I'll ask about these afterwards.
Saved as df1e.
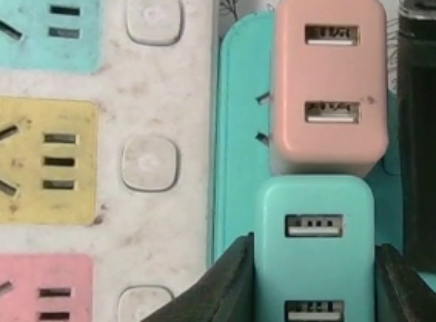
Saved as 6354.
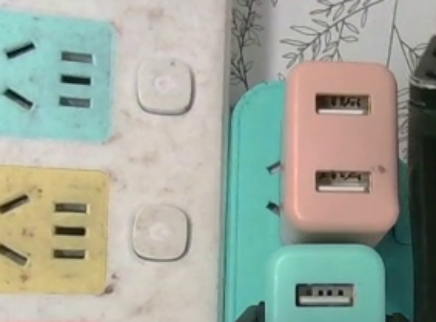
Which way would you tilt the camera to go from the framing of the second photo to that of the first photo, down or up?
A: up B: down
B: down
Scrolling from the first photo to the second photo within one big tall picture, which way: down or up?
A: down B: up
B: up
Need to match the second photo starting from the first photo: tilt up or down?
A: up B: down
A: up
